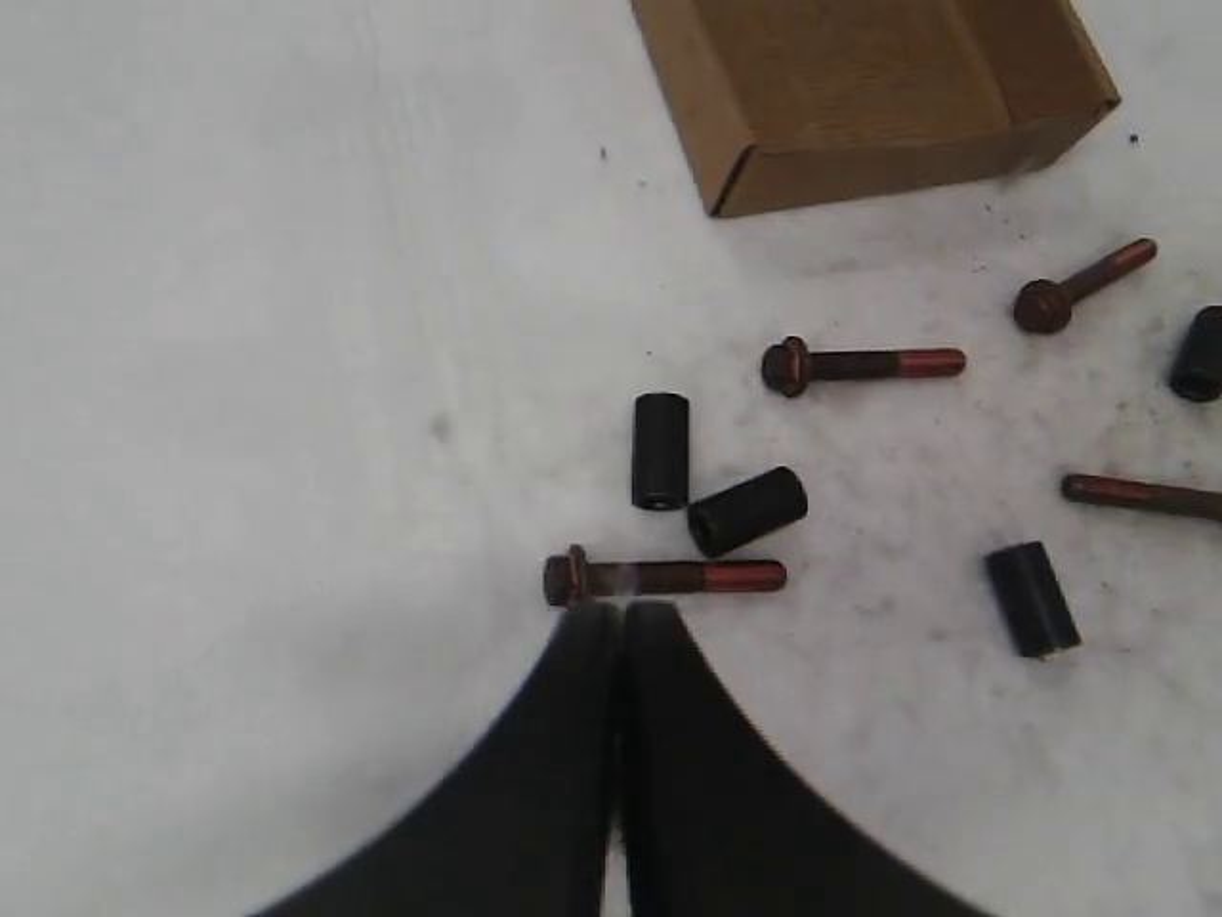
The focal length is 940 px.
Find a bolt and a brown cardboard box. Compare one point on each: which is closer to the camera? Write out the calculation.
Bolt: pixel (569, 577), depth ≈ 26.3 cm
Brown cardboard box: pixel (804, 100), depth ≈ 36.1 cm
Comparison: 26.3 < 36.1
Closer: bolt
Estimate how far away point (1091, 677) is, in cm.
30.4
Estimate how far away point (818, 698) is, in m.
0.282
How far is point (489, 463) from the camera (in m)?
0.286
